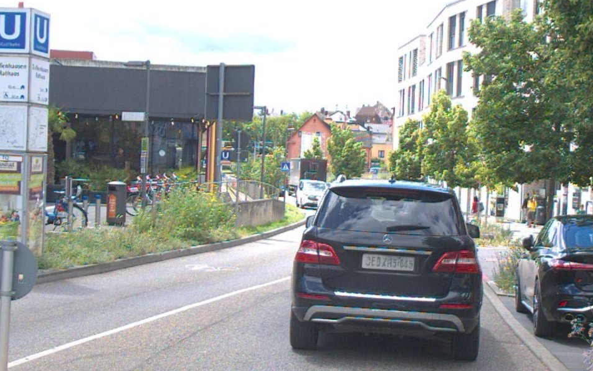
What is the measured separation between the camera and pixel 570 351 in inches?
417

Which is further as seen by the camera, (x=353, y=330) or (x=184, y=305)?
(x=184, y=305)

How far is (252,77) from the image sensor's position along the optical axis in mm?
33520

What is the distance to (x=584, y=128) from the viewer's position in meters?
17.4

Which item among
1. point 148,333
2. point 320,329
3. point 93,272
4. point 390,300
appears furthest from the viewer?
point 93,272

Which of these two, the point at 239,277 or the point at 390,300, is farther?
the point at 239,277

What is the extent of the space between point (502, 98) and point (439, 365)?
985cm

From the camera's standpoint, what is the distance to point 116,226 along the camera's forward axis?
22.8m

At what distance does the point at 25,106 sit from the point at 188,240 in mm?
8659

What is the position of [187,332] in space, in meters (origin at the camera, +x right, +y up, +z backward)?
(-1.19, -1.53, -10.98)

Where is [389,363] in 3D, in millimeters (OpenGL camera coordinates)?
(879, -1605, -9506)

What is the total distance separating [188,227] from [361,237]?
51.2ft

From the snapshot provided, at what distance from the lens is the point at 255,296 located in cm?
1496

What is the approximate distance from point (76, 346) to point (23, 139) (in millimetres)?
7313

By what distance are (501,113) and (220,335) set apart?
10.5m

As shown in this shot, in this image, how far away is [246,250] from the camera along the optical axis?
83.4 ft

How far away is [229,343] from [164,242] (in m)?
11.5

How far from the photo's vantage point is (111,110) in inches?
1361

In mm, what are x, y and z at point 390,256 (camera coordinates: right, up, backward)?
(870, -627, -9283)

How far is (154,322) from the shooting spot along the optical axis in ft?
38.4

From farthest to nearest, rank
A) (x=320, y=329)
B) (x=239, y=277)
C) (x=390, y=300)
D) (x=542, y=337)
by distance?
(x=239, y=277) > (x=542, y=337) > (x=320, y=329) > (x=390, y=300)

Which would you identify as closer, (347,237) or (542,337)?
(347,237)

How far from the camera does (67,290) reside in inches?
589
